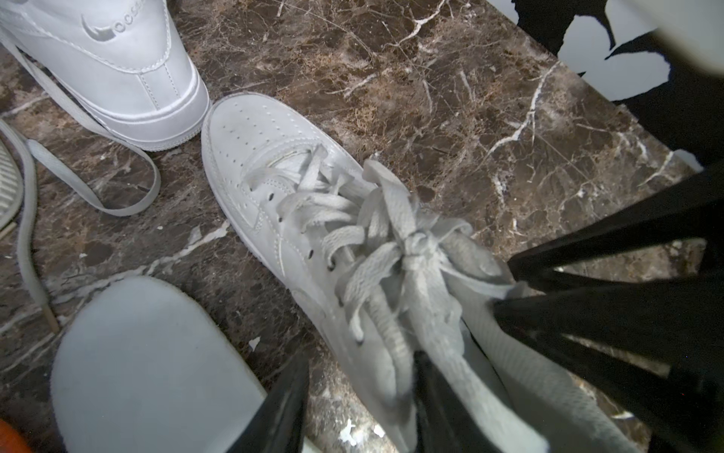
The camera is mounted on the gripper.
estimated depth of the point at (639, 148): 30 centimetres
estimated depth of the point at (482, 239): 23 centimetres
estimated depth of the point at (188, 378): 14 centimetres
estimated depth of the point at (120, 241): 18 centimetres
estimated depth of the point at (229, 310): 17 centimetres
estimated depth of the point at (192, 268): 18 centimetres
